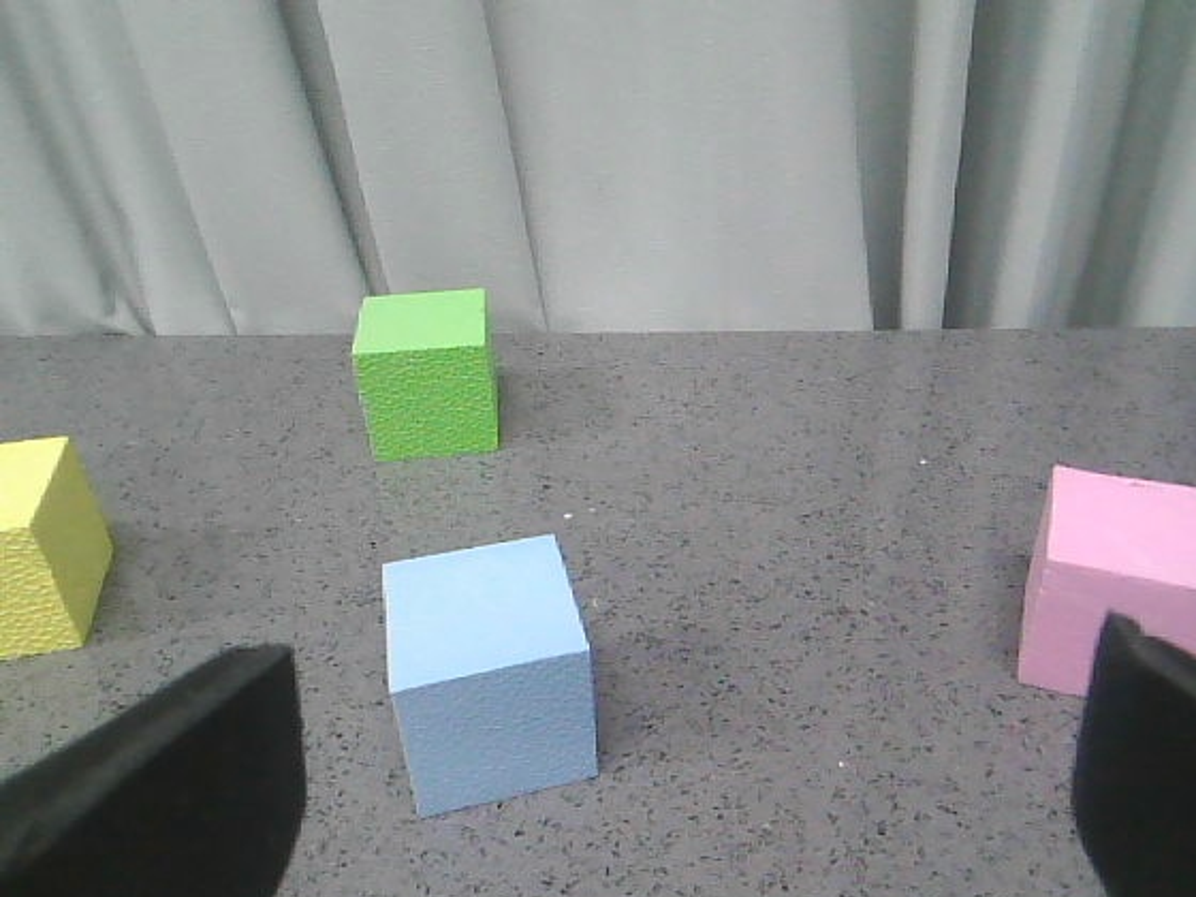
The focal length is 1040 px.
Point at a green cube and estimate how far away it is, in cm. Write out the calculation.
Location: (419, 351)
Edges: (417, 292), (432, 456)
Apparent size = √((432 − 417)² + (456 − 292)²) = 165 px
Actual size ≈ 8.3 cm
Depth = focal length × actual size ÷ apparent size = 1040 × 8.3 ÷ 165 = 52.3 cm
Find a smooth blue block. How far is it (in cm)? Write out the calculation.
Location: (492, 673)
Edges: (468, 549), (511, 795)
Apparent size = √((511 − 468)² + (795 − 549)²) = 250 px
Actual size ≈ 8.3 cm
Depth = focal length × actual size ÷ apparent size = 1040 × 8.3 ÷ 250 = 34.5 cm
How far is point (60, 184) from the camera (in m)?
0.594
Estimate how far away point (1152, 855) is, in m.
0.090
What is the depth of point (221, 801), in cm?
8.6
